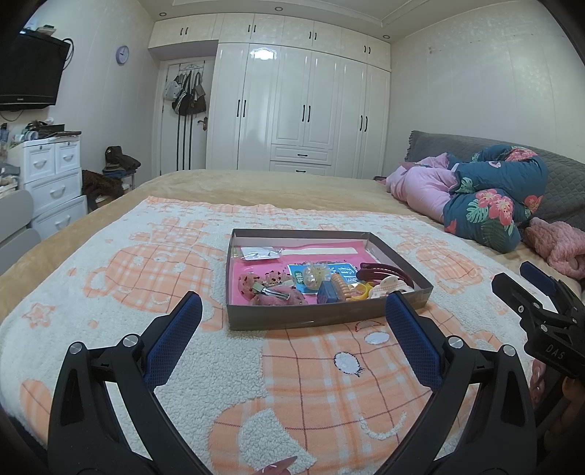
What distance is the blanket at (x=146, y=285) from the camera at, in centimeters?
27.8 cm
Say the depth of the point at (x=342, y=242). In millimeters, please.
483 mm
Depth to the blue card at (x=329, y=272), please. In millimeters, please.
336 mm
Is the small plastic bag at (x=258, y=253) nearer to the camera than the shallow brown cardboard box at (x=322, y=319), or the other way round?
the shallow brown cardboard box
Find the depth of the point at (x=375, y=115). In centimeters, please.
264.8 cm
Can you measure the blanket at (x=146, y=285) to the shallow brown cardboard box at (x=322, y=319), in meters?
0.255 m
